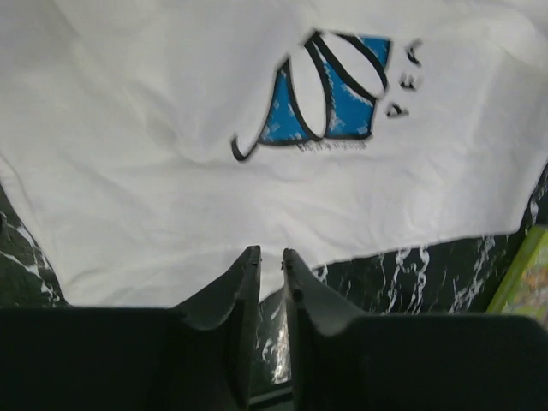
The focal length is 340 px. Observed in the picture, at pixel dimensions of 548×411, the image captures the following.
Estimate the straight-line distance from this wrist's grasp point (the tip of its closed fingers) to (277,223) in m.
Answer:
0.189

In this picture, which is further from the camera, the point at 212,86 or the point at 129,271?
the point at 129,271

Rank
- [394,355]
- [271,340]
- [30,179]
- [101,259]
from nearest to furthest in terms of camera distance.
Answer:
[394,355] < [30,179] < [101,259] < [271,340]

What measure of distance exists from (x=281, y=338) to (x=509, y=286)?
0.421 meters

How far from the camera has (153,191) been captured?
27.7cm

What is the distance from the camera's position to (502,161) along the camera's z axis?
1.437ft

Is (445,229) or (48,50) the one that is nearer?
(48,50)

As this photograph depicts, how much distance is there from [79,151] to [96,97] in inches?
1.64

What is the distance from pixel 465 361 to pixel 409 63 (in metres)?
0.347

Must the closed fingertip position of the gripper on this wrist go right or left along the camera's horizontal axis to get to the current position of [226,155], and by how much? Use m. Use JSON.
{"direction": "left", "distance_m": 0.040}

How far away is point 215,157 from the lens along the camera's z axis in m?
0.285

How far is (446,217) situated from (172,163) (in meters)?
0.358

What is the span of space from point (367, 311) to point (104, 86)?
0.407m

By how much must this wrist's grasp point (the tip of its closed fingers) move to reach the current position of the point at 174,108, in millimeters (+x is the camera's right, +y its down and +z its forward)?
(-76, -96, 106)

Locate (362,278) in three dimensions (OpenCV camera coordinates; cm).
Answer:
(11.2, 9.0, 42.7)

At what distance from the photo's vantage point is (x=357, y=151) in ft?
1.115

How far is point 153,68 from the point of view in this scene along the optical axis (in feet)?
0.782

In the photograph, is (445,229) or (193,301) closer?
(193,301)

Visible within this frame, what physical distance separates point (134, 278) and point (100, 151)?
12.0 centimetres

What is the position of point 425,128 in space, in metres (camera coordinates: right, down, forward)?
(0.164, -0.088, 0.363)

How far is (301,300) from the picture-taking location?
0.085 m

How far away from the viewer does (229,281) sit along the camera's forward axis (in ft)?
0.325

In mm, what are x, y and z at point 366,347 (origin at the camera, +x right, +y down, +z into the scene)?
(9, 13, 32)

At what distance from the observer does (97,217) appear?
26.8cm

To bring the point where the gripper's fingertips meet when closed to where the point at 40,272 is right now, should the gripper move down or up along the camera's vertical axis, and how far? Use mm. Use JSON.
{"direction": "down", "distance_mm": 33}

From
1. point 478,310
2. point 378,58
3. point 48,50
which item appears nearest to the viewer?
point 48,50

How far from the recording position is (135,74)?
0.775 ft
